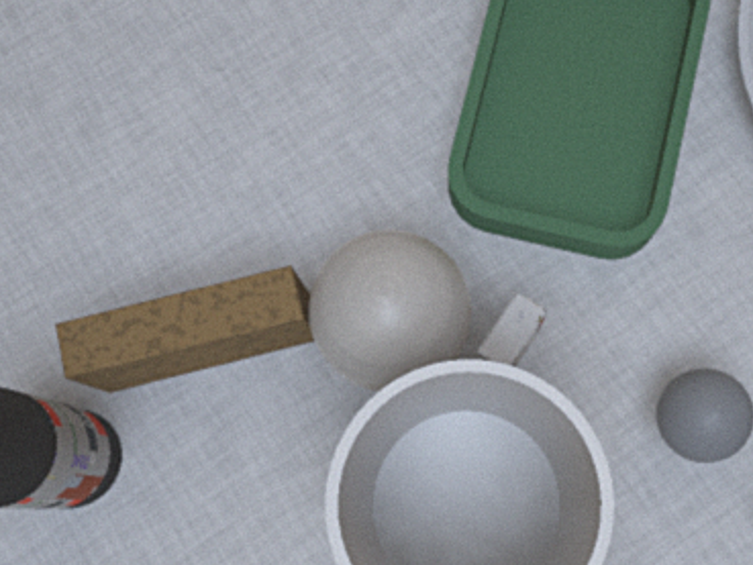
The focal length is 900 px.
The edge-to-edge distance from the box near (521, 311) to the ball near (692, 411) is 5.8 cm.
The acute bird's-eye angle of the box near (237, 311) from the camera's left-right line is 13°.
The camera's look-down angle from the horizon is 75°.
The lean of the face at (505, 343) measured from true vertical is 90°.
